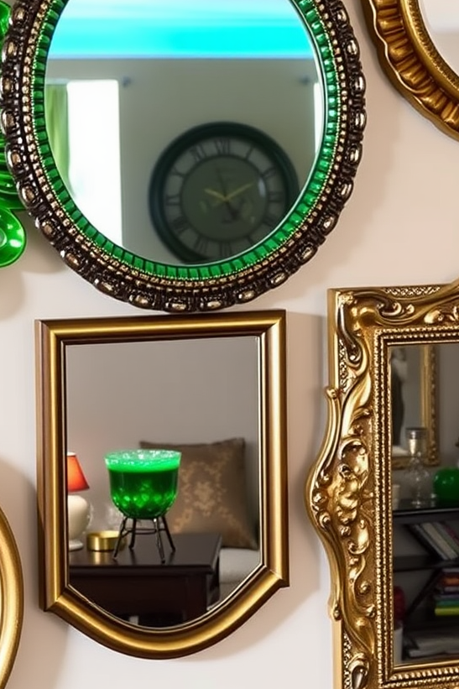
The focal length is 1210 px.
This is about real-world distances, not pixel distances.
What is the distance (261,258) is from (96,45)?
268mm

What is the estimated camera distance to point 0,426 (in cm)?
120

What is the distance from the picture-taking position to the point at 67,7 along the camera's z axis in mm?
1166

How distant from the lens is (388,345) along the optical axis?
1306 mm

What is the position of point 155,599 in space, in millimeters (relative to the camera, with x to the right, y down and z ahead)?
(-76, 261, 1246)

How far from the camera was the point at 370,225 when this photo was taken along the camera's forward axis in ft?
4.33

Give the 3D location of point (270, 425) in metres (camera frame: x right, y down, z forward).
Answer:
(0.04, 0.08, 1.27)

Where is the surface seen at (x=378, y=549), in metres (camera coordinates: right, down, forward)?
(0.16, 0.22, 1.31)

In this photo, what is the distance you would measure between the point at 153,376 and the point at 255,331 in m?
0.12

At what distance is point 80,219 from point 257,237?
19cm

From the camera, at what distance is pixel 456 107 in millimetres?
1316

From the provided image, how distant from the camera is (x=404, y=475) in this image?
1325mm

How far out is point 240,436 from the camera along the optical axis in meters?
1.27

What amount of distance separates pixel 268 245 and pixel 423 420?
0.87ft

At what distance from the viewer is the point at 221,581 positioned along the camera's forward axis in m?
1.27

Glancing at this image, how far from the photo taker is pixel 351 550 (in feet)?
4.29

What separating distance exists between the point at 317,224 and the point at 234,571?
1.22 ft

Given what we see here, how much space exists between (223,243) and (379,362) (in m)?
0.22
